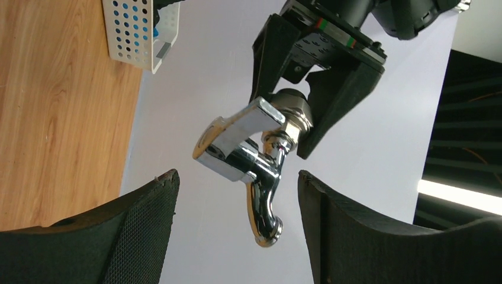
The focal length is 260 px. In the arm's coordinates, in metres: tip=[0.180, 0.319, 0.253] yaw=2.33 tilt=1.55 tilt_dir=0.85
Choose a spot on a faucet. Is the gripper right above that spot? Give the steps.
Faucet: pixel (227, 152)
Spot straight below the gripper: (238, 173)
Gap right in the picture ≈ 0.017 m (measured parallel to the ground, though from here the point appears left of the landing spot)
Gap up in the picture ≈ 0.000 m
Picture right, in the arm's axes = (cos(yaw), sin(yaw)) = (cos(2.33), sin(2.33)) = (-0.688, 0.725)
Picture up, in the arm's axes = (-sin(yaw), cos(yaw)) = (-0.725, -0.688)
Move = gap right × picture right + gap up × picture up = 0.017 × (-0.688, 0.725) + 0.000 × (-0.725, -0.688) = (-0.012, 0.012) m
Target = tip + move = (0.180, 0.319) + (-0.012, 0.012) = (0.168, 0.331) m
Length of the move = √((-0.012)² + 0.012²) = 0.017 m
Lined up (within 0.02 m)? 0.017 < 0.02, so yes
